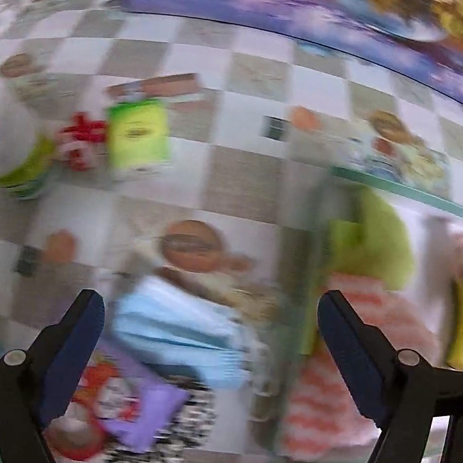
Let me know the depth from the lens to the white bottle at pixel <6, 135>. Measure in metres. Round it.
0.17 m
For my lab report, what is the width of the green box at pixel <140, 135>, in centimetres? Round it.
5 cm
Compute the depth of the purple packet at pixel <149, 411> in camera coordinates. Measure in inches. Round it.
6 in
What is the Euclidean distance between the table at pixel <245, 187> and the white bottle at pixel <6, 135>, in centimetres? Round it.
19 cm
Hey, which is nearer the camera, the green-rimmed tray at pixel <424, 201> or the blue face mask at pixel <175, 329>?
the blue face mask
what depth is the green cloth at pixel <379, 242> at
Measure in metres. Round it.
0.19 m
